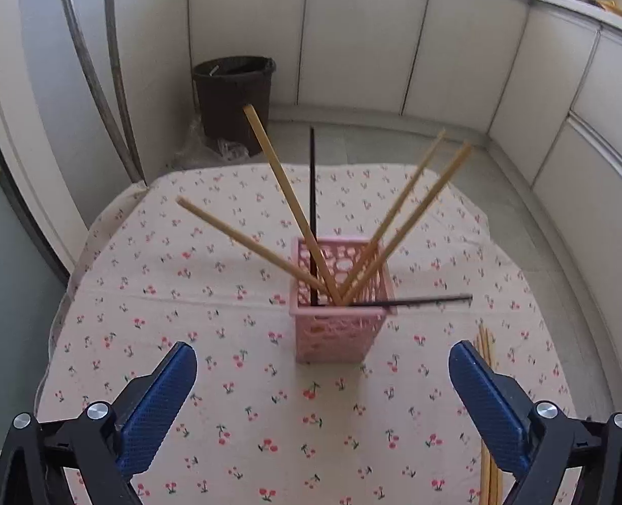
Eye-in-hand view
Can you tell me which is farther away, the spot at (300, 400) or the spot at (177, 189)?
spot at (177, 189)
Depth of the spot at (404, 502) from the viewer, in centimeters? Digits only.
19.9
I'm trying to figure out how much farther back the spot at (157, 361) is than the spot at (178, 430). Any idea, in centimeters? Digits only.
4.2
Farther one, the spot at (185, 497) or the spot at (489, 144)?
spot at (489, 144)
